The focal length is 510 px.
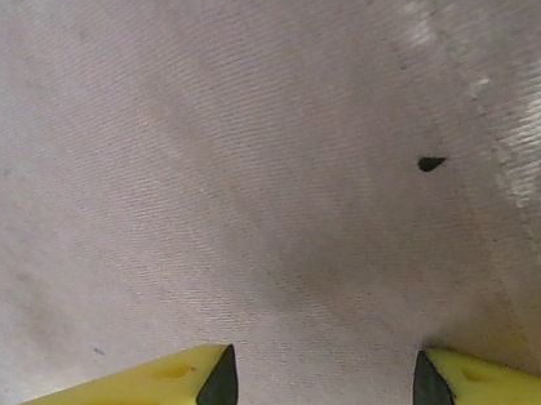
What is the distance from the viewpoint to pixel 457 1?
0.057 meters

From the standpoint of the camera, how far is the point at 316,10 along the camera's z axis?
0.219 feet

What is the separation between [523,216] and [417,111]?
2.1 cm

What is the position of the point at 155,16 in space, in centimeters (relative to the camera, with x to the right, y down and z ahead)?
(-1.8, -2.9, 8.1)

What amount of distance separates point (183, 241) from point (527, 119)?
68 mm

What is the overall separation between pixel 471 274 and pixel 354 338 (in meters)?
0.027

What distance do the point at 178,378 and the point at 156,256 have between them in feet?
0.119

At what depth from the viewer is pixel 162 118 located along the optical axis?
0.295ft

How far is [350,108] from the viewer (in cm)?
7.1

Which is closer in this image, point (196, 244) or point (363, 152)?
point (363, 152)

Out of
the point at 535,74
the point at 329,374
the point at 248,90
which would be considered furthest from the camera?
the point at 329,374

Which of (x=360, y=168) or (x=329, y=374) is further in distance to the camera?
(x=329, y=374)

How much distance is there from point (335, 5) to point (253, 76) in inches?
0.68

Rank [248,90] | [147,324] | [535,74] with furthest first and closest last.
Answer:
[147,324] → [248,90] → [535,74]

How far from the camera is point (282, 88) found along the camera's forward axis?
0.075 meters

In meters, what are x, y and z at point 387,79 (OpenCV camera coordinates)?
(0.016, -0.017, 0.066)

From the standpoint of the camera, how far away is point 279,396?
113mm

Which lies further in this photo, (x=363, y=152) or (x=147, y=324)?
(x=147, y=324)

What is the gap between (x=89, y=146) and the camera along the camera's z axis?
0.104 m

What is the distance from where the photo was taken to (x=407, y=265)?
80 millimetres

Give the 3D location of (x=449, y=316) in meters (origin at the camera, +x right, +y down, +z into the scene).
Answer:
(0.029, 0.019, 0.081)

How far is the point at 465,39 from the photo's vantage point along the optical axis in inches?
2.33

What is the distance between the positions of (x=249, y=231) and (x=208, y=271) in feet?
0.055
